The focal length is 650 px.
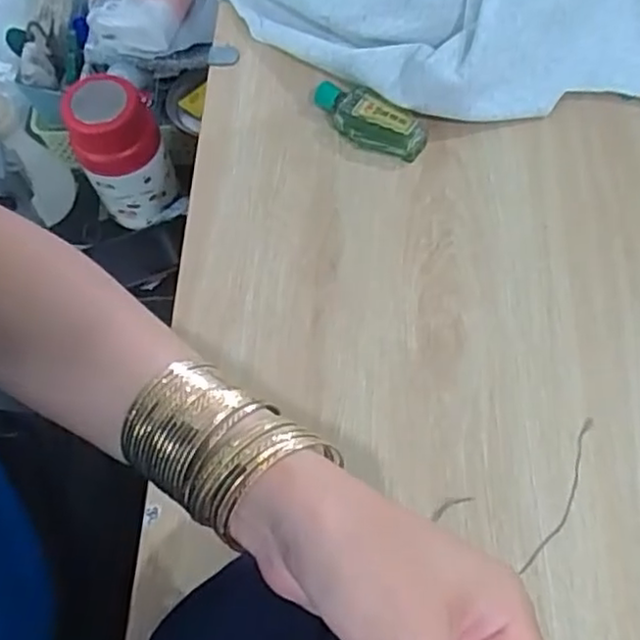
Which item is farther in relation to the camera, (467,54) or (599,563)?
(467,54)

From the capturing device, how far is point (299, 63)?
50.1cm

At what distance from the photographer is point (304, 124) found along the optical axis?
478mm

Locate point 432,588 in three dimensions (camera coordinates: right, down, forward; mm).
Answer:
(36, 83, 207)

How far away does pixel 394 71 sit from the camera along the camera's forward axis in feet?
1.440

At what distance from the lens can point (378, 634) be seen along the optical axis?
7.94 inches

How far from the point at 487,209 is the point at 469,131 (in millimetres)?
70

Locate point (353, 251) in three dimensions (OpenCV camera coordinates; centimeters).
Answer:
(2.3, -4.6, 42.5)

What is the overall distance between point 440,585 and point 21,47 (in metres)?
0.798

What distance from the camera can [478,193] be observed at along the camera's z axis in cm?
43.0

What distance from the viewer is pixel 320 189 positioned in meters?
0.446

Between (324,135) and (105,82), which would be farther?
(105,82)

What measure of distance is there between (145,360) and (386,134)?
250 millimetres

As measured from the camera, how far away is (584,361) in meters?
0.382

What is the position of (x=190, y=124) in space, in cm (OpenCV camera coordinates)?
(-16.5, -25.3, 83.6)

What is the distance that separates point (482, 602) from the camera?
214mm

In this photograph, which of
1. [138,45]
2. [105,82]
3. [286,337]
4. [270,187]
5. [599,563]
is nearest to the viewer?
[599,563]

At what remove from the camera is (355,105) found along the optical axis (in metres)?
0.456

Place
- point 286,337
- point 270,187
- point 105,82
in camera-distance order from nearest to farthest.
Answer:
point 286,337
point 270,187
point 105,82

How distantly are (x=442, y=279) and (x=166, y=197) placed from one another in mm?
518

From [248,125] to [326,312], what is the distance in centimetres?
17.4

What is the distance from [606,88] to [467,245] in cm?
17.4

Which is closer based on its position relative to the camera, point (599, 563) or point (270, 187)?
point (599, 563)
